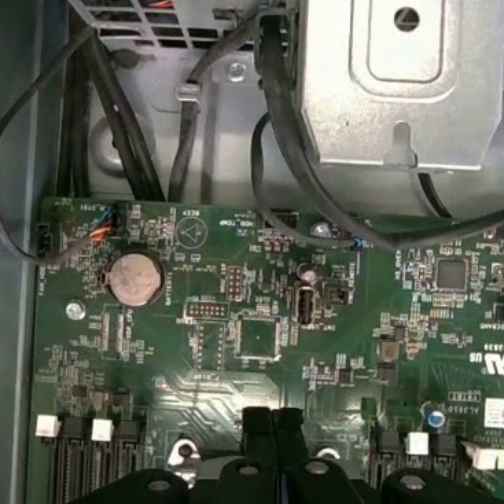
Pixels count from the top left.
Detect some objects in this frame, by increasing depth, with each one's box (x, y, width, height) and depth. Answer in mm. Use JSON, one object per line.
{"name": "black cable", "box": [168, 15, 90, 187], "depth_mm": 184}
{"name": "black plastic connector", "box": [60, 416, 32, 25], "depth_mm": 197}
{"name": "black square chip", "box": [435, 260, 32, 31], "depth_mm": 211}
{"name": "black cable", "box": [417, 173, 36, 45], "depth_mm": 215}
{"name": "black cable", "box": [84, 37, 81, 164], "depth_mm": 217}
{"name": "black cable", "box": [69, 52, 22, 146], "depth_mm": 228}

